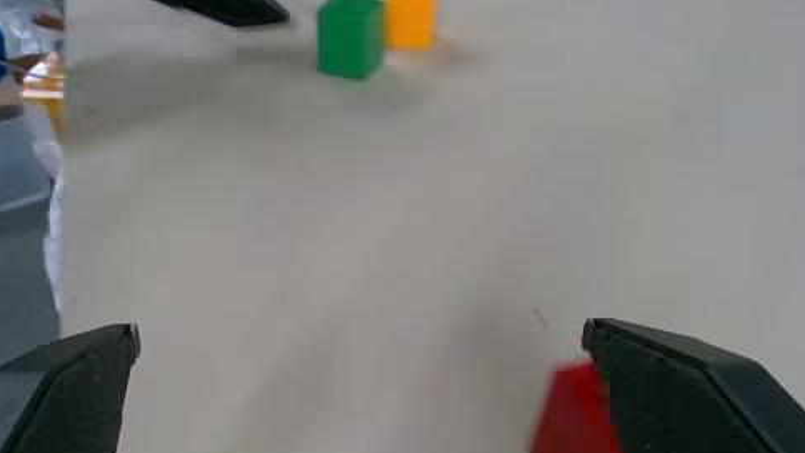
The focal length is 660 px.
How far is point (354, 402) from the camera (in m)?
0.205
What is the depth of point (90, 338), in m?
0.089
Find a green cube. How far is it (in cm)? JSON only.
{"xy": [349, 20], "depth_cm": 36.0}
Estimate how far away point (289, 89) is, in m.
0.374
